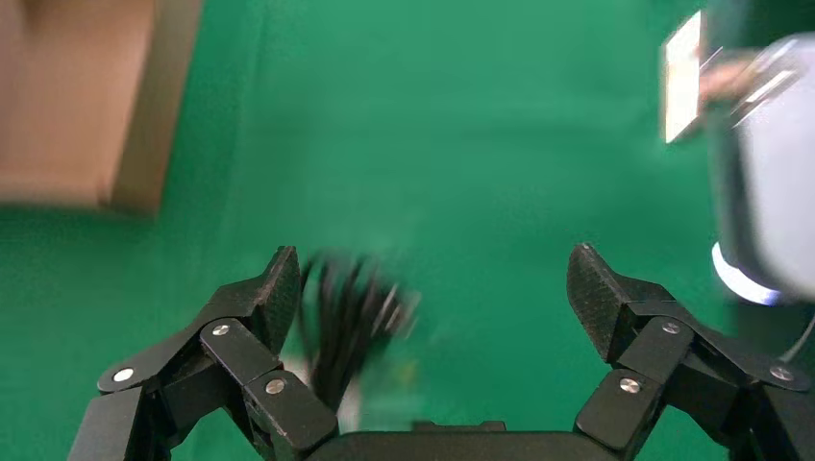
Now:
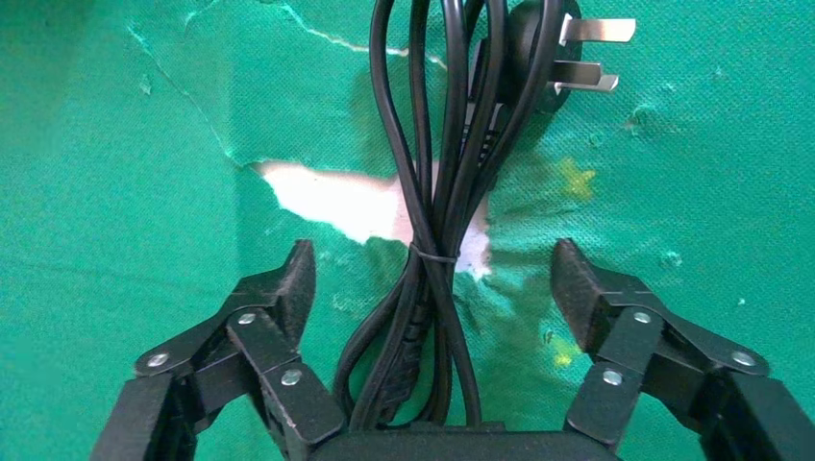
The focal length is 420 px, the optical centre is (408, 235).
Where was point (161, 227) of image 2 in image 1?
hidden
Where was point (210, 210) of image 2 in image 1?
hidden
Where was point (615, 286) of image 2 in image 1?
on the gripper
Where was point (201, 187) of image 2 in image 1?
hidden
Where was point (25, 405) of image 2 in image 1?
out of view
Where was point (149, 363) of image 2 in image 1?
on the gripper
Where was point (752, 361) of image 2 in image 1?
on the gripper
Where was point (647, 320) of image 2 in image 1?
on the gripper
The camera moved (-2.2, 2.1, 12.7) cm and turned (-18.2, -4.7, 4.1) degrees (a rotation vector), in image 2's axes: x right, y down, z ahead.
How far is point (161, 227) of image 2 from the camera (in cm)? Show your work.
In image 1: hidden, so can't triangulate
Depth ≈ 21.2 cm
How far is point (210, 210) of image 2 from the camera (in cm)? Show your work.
In image 1: hidden, so can't triangulate
Depth ≈ 20.3 cm
